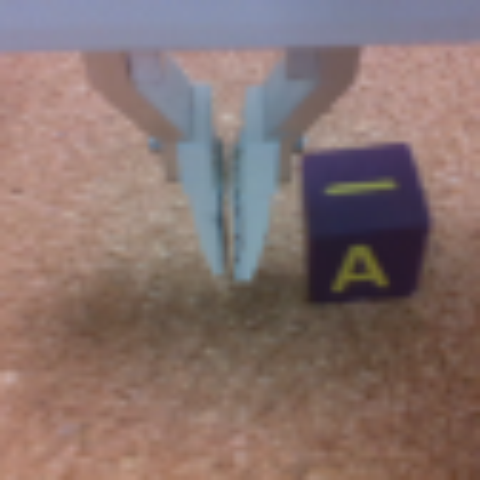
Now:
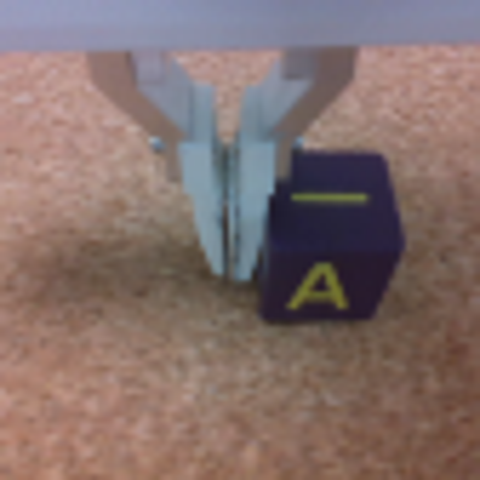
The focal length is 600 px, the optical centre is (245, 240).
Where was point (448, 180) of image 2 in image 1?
out of view
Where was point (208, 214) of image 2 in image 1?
moved
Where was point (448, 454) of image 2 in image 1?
out of view
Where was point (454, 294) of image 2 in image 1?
out of view
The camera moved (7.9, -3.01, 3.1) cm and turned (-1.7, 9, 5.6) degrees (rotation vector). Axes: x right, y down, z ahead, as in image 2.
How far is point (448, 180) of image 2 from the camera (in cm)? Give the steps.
In image 1: out of view, so can't triangulate
Estimated depth ≈ 21.0 cm
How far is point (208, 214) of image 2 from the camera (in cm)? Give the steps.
In image 1: it moved, so can't triangulate
Estimated depth ≈ 22.0 cm
